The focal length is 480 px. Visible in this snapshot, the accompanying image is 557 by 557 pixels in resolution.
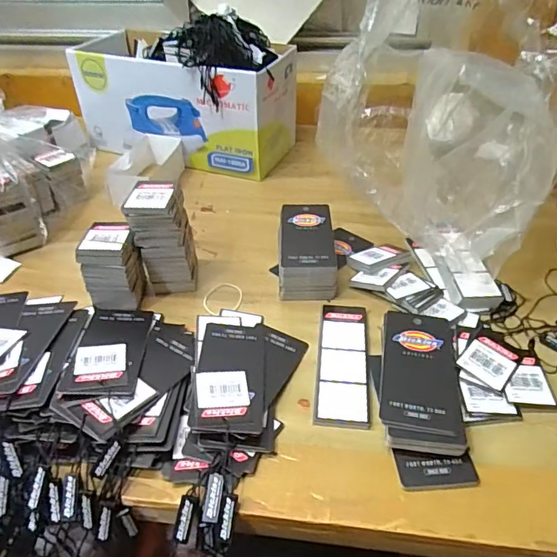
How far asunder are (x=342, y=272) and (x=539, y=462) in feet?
0.744

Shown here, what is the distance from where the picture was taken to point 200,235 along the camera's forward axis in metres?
0.528

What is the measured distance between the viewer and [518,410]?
343 millimetres

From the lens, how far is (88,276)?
0.409 m

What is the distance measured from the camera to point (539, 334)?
402mm

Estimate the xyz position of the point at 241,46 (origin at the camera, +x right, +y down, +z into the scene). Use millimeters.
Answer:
(-43, -268, 558)

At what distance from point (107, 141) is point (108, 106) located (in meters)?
0.059

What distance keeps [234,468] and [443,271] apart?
0.265 meters

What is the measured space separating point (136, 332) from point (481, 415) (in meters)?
0.267

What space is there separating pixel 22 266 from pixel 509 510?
0.471 metres

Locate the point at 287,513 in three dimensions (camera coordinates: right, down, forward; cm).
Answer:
(0.6, 14.3, 29.5)

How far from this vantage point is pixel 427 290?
0.426m

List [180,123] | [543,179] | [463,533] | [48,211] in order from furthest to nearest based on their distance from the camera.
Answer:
[180,123] → [48,211] → [543,179] → [463,533]

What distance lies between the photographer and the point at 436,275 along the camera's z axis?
46.4cm

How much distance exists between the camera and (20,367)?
1.118 feet

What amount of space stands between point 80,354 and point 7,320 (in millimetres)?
87

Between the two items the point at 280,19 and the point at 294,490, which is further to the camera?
the point at 280,19

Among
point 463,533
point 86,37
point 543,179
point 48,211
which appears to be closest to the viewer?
point 463,533

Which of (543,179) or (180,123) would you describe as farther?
(180,123)

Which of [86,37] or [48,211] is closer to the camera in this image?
[48,211]

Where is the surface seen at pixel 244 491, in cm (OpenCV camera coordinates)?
(-2.1, 13.3, 30.2)

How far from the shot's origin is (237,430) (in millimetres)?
317

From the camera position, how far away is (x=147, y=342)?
37.9cm
